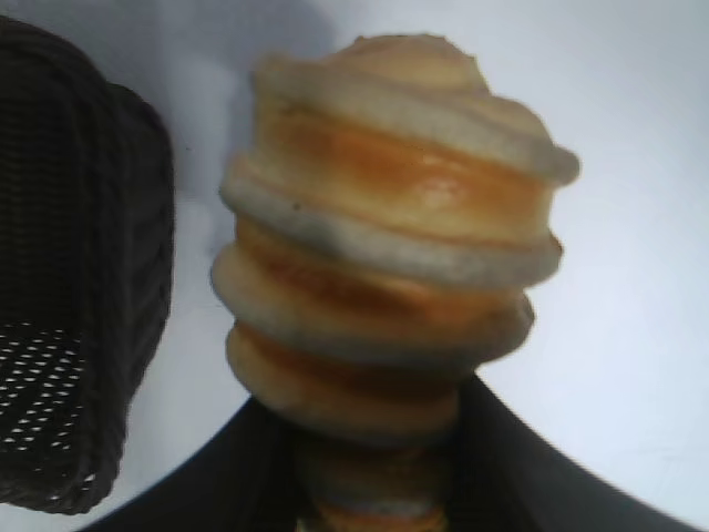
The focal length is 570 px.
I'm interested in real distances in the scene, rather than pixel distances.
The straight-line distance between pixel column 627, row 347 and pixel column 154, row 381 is 27.7 cm.
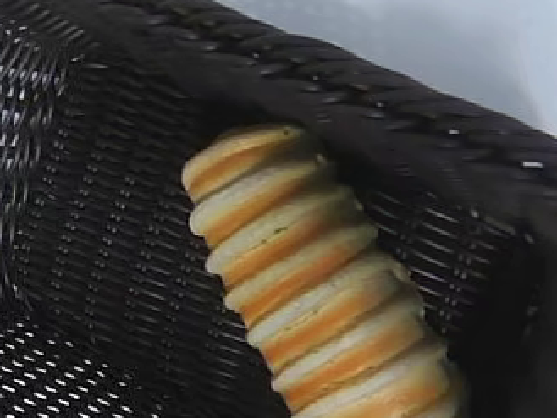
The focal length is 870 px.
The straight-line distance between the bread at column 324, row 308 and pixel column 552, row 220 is 8.8 cm.
